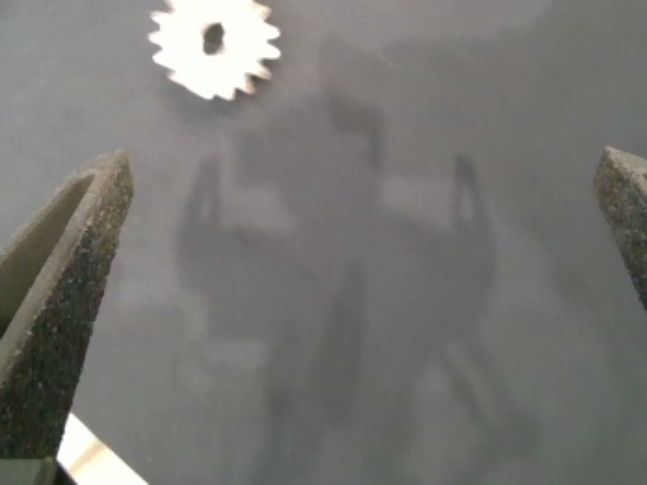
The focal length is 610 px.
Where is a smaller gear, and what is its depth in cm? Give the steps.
Pixel: (214, 34)
Endpoints: (159, 11), (261, 62)
Size in pixels = √((261 - 159)² + (62 - 11)²) = 114 px
Real size ≈ 4.1 cm
Depth = focal length · real size / size in pixels = 610 · 4.1 / 114 = 21.9 cm
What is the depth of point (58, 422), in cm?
9.1
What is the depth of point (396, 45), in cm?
24.2
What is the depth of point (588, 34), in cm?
23.8
